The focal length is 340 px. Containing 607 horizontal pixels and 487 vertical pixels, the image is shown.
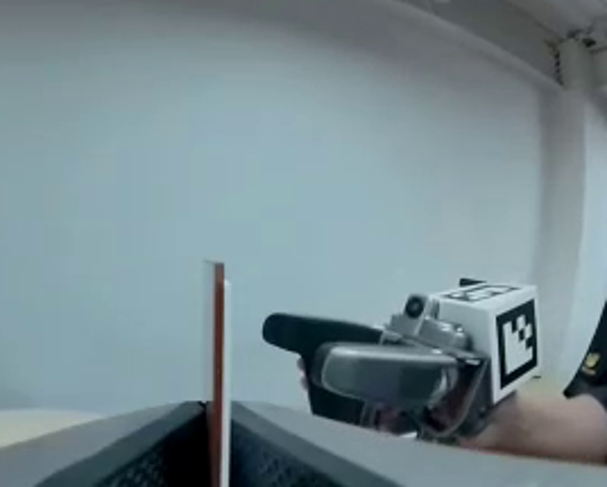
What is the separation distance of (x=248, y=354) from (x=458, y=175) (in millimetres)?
1489

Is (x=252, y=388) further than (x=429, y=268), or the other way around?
(x=429, y=268)

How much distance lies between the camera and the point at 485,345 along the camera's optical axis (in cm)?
23.0

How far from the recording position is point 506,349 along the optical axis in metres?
0.234

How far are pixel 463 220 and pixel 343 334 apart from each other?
6.339 ft

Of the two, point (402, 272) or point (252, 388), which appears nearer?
point (252, 388)

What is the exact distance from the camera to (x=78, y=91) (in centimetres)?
117.6

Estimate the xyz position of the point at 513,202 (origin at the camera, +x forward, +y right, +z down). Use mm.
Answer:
(2142, 1336, -244)

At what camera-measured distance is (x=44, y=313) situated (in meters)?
1.202

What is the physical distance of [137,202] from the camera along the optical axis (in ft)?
4.343

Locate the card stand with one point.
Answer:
[214, 386]

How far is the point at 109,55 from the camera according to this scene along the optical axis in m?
1.212

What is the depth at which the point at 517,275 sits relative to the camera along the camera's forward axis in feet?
7.275

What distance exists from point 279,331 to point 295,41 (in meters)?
1.636

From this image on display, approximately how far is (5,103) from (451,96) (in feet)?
7.544

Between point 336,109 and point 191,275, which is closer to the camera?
point 191,275

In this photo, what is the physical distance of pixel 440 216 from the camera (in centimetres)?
191.6

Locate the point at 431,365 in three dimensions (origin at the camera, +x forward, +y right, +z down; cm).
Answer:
(20.8, 7.9, 7.3)
